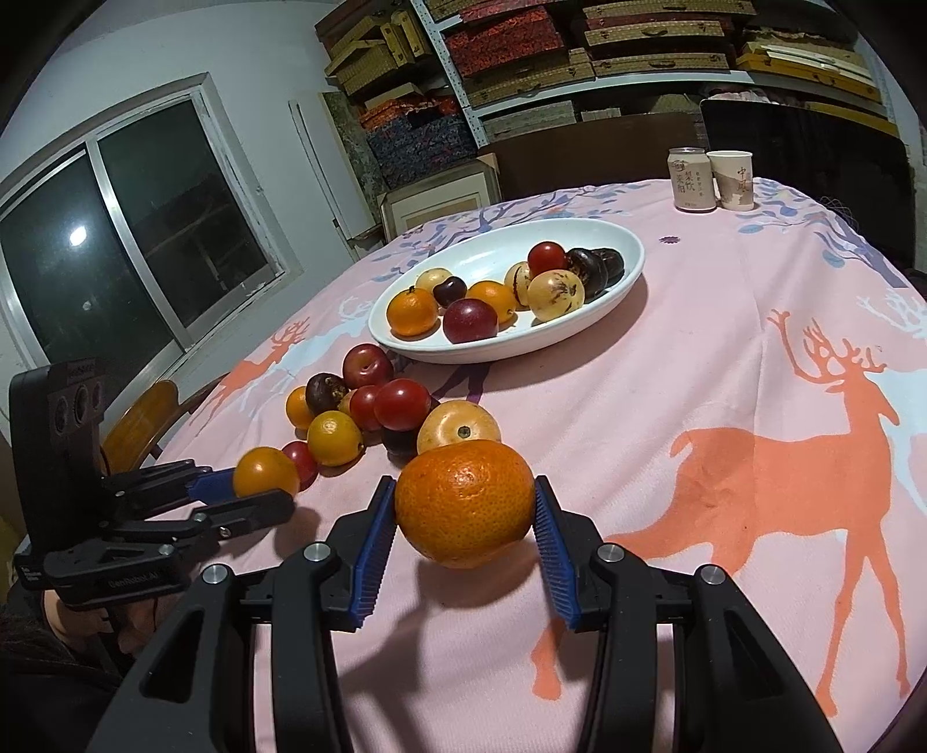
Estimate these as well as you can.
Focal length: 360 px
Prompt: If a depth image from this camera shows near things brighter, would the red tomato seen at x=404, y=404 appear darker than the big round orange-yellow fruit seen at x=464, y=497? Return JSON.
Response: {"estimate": "yes"}

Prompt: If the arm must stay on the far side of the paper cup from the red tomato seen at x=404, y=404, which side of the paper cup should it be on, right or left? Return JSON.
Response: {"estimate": "right"}

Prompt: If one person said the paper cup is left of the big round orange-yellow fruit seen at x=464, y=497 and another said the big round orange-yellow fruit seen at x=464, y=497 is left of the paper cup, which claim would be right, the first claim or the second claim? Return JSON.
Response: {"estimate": "the second claim"}

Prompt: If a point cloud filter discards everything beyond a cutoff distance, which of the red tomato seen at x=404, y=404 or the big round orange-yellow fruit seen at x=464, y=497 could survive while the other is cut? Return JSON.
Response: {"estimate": "the big round orange-yellow fruit"}

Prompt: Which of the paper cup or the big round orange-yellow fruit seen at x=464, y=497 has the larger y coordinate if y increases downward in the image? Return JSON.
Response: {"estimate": "the big round orange-yellow fruit"}

